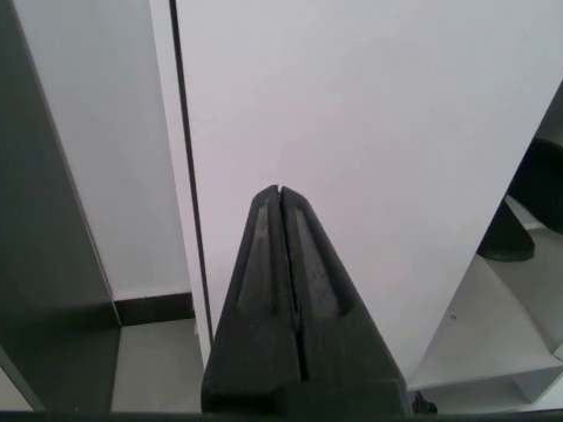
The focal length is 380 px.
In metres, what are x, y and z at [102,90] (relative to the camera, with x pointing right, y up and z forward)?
(-0.215, 0.144, 0.453)

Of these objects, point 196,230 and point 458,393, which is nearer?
point 196,230

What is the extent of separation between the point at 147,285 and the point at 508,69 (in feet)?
1.998

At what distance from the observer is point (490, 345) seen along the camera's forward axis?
56.9 centimetres

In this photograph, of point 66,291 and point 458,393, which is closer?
point 66,291

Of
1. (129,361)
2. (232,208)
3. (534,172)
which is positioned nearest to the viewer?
(232,208)

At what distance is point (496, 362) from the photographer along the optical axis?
0.552m

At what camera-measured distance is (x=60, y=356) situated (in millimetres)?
429

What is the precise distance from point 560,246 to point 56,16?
66.8cm

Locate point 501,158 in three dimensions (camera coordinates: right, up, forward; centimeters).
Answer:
(15.2, 3.6, 28.6)

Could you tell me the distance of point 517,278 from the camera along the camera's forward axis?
621 mm

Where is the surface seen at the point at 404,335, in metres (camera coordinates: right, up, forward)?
(0.127, -0.132, 0.420)

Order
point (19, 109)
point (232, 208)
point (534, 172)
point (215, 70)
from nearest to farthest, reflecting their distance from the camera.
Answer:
point (215, 70), point (232, 208), point (19, 109), point (534, 172)

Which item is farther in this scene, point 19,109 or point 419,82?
point 19,109

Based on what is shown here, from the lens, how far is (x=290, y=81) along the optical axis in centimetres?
21.0

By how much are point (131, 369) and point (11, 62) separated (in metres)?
0.509

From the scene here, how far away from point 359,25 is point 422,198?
0.460 feet

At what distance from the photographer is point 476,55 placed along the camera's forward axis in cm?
22.9

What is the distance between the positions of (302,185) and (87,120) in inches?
13.74

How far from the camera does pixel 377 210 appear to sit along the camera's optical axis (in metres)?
0.289

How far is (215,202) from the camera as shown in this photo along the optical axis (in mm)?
246

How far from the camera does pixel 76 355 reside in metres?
0.479

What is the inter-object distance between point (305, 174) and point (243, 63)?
82mm
